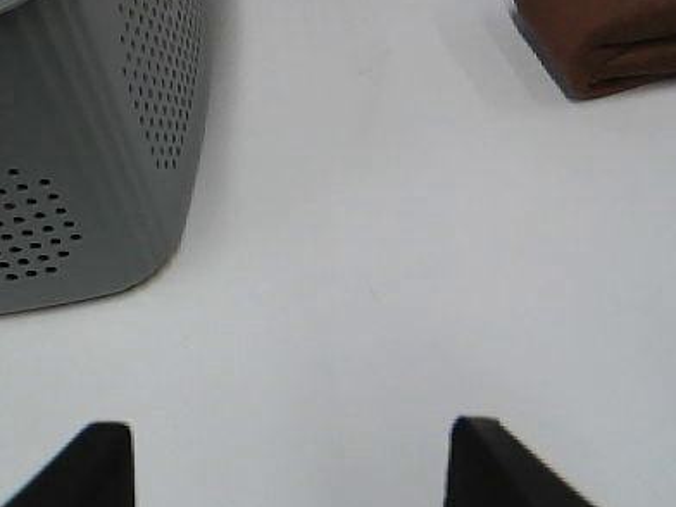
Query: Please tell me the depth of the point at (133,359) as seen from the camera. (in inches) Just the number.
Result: 17.1
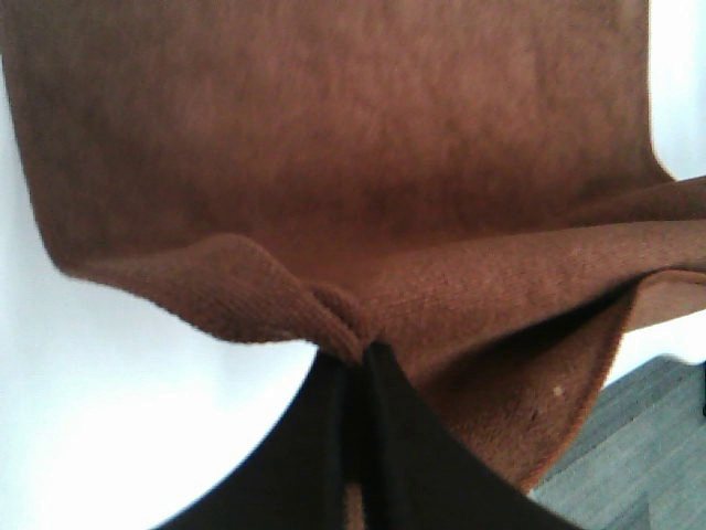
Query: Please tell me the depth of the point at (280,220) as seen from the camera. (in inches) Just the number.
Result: 8.2
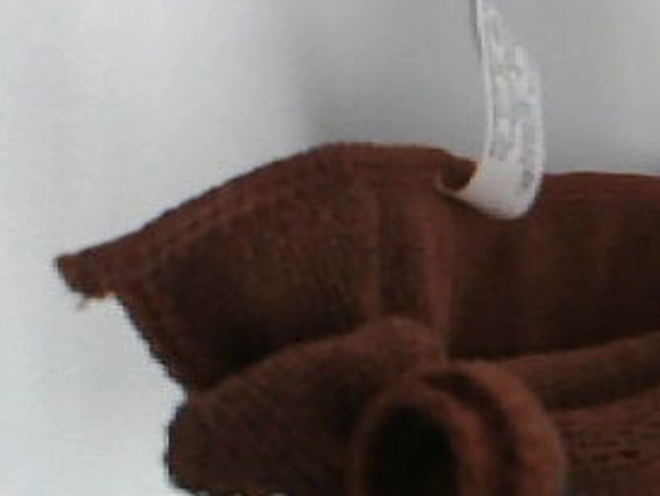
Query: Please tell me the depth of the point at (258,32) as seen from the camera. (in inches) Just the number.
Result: 9.3
